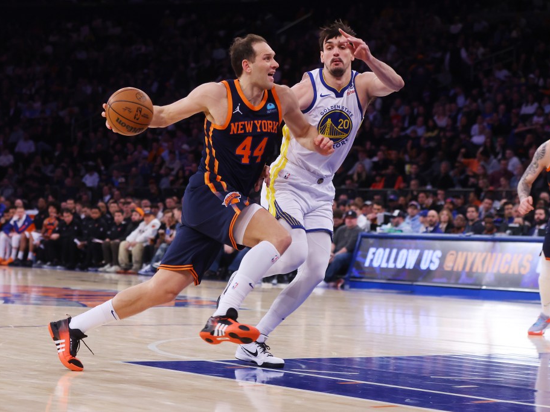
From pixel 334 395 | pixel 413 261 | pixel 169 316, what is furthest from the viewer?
pixel 413 261

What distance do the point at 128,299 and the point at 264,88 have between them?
1627mm

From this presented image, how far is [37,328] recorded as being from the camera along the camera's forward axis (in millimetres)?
7541

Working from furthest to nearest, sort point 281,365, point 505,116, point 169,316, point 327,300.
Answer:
point 505,116, point 327,300, point 169,316, point 281,365

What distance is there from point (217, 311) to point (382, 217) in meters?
12.1

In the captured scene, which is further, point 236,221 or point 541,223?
point 541,223

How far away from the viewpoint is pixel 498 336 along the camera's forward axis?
8.53 m

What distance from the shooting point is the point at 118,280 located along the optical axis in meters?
15.9

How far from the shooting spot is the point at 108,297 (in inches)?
457

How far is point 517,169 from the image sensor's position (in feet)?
56.0

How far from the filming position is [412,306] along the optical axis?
472 inches

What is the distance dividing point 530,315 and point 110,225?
11.2m

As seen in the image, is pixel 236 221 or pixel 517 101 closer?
pixel 236 221

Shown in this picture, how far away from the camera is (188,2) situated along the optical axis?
2966cm

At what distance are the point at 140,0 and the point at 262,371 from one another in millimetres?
26485

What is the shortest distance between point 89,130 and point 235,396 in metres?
23.9

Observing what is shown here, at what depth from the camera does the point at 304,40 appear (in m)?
25.6

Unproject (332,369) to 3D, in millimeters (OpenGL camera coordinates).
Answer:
(394, -1113, -5761)

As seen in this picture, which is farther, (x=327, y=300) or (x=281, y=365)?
(x=327, y=300)

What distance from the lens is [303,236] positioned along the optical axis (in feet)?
19.8

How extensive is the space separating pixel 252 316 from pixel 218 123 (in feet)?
14.3

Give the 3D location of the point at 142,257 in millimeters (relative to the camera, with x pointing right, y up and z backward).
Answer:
(-2937, -1148, -18695)

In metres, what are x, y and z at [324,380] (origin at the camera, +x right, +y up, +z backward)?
(0.31, -1.08, -5.23)
